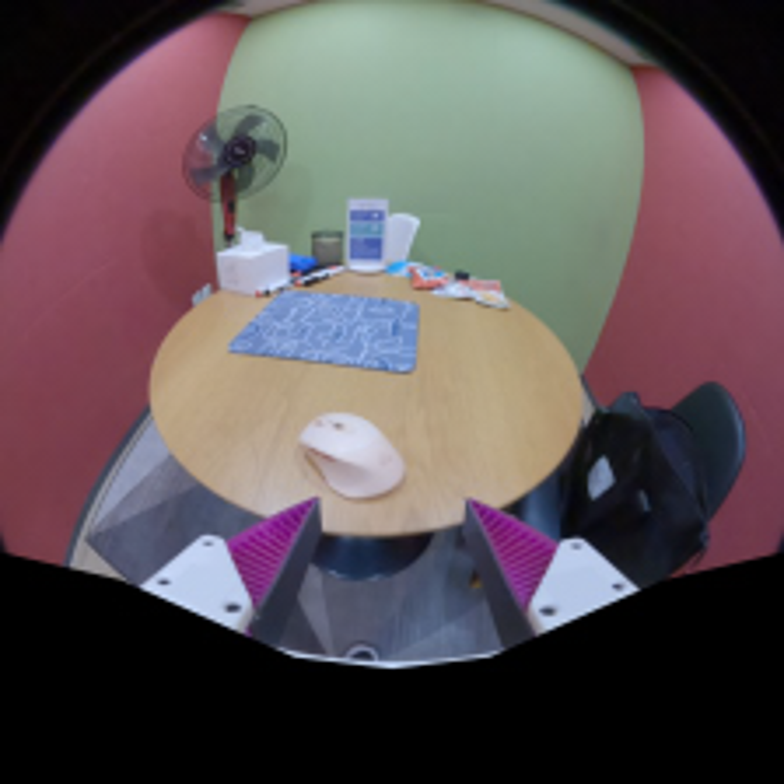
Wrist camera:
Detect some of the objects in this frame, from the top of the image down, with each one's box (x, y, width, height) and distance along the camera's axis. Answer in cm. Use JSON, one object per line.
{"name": "white sign stand", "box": [346, 200, 42, 73], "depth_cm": 68.0}
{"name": "dark cylindrical container", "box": [312, 231, 31, 35], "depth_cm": 72.0}
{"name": "white tissue box", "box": [217, 242, 73, 52], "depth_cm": 57.7}
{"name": "snack packet", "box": [410, 266, 42, 24], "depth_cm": 69.6}
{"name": "snack packet", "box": [434, 280, 42, 21], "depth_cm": 70.8}
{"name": "blue patterned mouse pad", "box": [228, 290, 192, 84], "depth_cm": 50.4}
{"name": "snack packet", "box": [472, 290, 36, 18], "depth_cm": 68.8}
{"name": "beige computer mouse", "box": [301, 413, 105, 84], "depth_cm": 26.3}

